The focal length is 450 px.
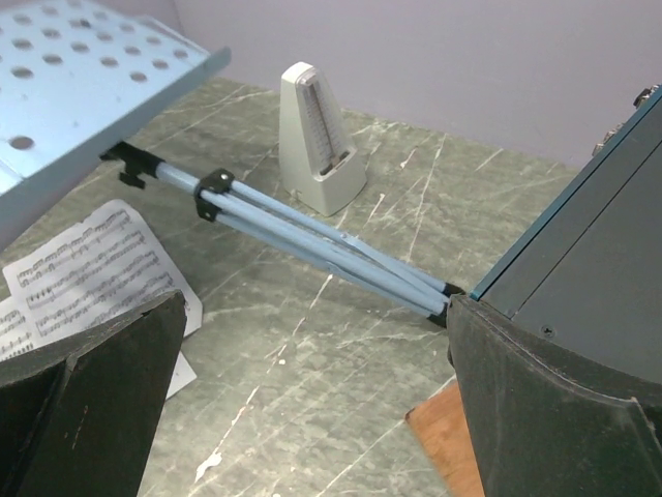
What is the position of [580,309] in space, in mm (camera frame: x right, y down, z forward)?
(107, 26, 192)

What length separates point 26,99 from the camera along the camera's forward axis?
0.447 m

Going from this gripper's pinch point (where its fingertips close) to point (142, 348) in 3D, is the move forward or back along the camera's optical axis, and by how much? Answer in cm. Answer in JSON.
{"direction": "back", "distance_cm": 3.3}

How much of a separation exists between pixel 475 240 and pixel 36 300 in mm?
623

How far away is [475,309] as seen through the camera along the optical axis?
126 mm

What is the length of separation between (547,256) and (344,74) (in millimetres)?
630

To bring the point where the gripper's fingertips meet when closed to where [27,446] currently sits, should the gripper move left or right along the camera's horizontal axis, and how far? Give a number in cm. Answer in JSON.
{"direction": "left", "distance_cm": 4.4}

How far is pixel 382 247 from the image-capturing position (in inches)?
24.13

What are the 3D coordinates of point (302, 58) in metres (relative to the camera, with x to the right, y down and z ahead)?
(-0.050, -0.331, 0.780)

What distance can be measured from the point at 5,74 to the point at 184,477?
1.511 feet

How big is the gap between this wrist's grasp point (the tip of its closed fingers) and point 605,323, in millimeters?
127

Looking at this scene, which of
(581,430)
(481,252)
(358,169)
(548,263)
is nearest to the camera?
(581,430)

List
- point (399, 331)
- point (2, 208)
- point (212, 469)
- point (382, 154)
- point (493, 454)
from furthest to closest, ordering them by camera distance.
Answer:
point (382, 154) > point (399, 331) > point (212, 469) > point (2, 208) > point (493, 454)

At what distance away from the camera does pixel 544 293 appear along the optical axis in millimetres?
197

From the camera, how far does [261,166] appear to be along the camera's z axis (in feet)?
2.439

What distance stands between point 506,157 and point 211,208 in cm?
45.0

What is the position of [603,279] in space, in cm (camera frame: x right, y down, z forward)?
(12.1, 1.4, 19.8)

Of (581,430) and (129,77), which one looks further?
(129,77)

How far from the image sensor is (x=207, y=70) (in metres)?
0.558

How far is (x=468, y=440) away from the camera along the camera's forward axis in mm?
445

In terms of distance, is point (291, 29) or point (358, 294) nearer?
point (358, 294)

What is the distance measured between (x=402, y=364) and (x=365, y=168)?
0.325 m

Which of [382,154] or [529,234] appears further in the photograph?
[382,154]

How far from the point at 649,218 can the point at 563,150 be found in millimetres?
487

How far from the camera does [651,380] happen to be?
0.564 ft

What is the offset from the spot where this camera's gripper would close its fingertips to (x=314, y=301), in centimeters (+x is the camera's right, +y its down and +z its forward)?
(-1.5, 5.0, 42.7)

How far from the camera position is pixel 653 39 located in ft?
1.606
